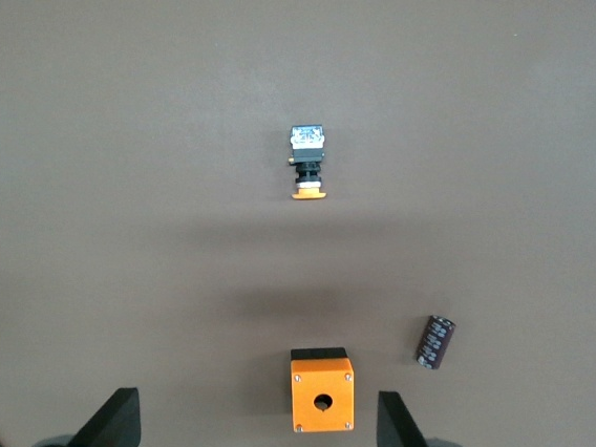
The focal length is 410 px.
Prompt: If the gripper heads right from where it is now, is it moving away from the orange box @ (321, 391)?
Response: No.

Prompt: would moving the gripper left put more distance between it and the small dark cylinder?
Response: Yes.

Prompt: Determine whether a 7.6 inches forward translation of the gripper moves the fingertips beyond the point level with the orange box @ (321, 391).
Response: No.

